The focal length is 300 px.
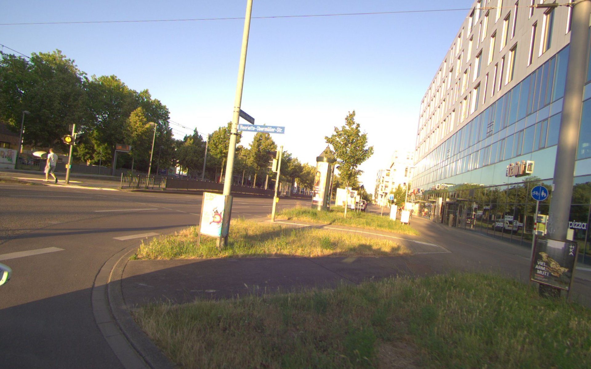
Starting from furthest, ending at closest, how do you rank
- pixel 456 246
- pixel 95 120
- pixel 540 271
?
pixel 95 120, pixel 456 246, pixel 540 271

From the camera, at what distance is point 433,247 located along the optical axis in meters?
11.1

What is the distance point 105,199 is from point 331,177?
16.5m

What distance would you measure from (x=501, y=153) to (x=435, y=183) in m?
22.5

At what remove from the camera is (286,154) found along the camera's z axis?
2068 inches

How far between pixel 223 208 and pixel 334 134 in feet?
49.0

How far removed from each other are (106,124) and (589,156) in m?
54.8

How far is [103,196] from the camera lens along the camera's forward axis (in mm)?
12878

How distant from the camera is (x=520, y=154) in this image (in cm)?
1970

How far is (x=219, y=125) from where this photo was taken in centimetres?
3294

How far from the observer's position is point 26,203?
821 centimetres

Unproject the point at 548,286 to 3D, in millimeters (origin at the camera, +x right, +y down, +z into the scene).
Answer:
(4953, 1769, 5982)

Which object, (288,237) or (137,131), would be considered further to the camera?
(137,131)

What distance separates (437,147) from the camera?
46.5 m

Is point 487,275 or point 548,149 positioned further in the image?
point 548,149

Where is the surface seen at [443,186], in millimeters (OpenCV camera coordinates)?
(18936, -826, 39163)

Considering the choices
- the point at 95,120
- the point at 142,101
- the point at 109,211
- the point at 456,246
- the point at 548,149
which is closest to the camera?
the point at 109,211

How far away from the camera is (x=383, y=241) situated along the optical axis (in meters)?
10.4

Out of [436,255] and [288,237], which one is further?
[436,255]

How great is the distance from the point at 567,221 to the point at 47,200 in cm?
1327

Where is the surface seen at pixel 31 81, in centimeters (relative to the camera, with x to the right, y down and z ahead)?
(-3449, -1400, 3950)

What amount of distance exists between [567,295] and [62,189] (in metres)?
16.7

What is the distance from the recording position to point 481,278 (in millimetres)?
6703
